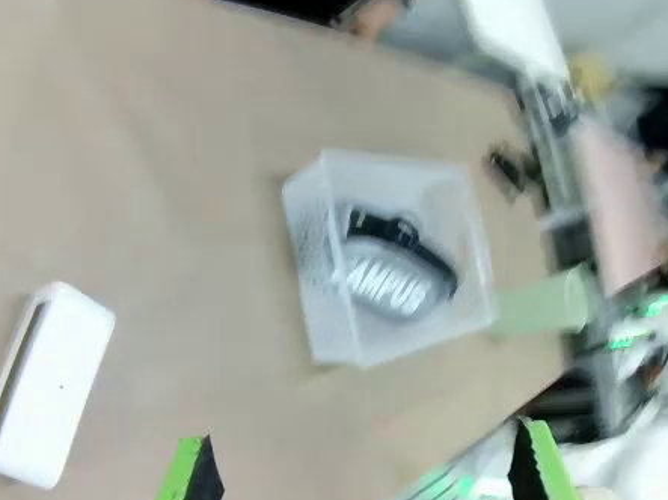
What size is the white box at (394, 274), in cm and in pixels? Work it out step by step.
Physical size ≈ 21.6 cm
Opposite edges: (372, 155), (409, 352)
Apparent size = √((409 − 372)² + (352 − 155)²) = 200 px
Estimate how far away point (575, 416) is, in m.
2.08
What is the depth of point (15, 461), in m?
0.29
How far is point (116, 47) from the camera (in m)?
0.47
